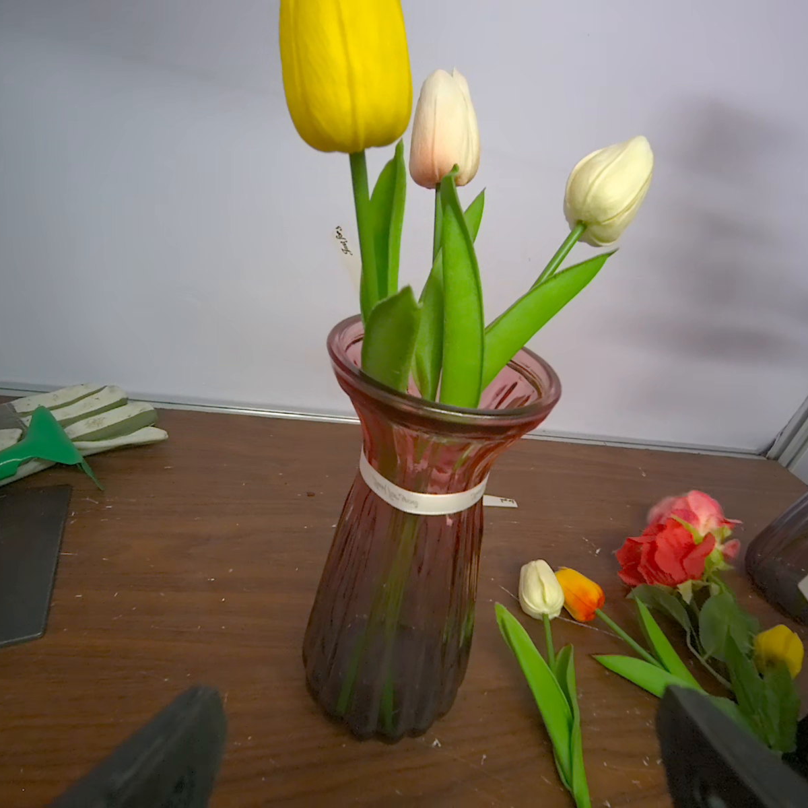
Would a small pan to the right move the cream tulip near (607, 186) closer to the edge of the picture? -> No.
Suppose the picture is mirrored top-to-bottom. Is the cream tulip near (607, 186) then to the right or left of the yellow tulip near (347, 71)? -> Right.
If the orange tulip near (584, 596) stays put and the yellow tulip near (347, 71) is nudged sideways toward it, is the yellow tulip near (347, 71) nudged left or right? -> Right.
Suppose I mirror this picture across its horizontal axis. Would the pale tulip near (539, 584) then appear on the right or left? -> Right.
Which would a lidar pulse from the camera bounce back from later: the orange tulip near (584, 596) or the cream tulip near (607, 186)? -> The orange tulip.
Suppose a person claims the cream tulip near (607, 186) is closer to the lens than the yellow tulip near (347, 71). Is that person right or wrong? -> Wrong.
